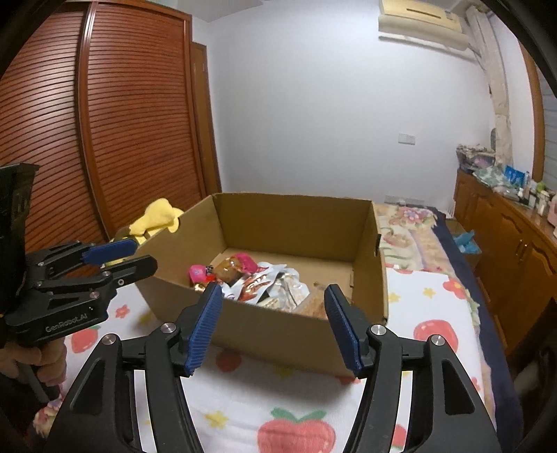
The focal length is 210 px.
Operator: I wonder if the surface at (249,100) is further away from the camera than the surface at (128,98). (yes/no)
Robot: yes
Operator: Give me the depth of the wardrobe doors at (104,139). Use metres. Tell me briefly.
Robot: Estimated at 0.621 m.
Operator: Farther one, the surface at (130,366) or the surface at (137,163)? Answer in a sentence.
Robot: I think the surface at (137,163).
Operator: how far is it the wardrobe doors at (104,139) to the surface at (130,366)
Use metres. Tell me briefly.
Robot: Best guess: 0.950 m.
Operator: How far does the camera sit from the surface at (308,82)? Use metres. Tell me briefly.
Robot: 1.577 m or so.
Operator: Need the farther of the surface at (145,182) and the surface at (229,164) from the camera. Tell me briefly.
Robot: The surface at (229,164), by depth.
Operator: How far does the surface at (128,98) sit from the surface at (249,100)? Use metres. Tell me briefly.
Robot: Around 1.421 m, point to point.
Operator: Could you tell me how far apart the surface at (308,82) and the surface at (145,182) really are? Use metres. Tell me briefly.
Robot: ~1.599 m
